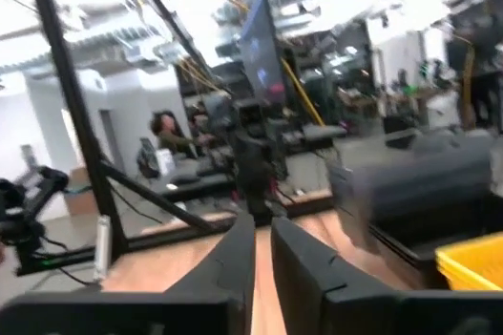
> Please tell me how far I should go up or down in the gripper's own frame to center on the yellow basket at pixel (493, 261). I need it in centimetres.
down by 14.9
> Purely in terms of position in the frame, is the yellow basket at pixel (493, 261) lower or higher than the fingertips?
lower
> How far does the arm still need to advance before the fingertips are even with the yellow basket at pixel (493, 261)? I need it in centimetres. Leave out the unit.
17.9
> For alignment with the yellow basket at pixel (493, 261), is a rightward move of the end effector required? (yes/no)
yes
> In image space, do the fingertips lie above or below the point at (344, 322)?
above
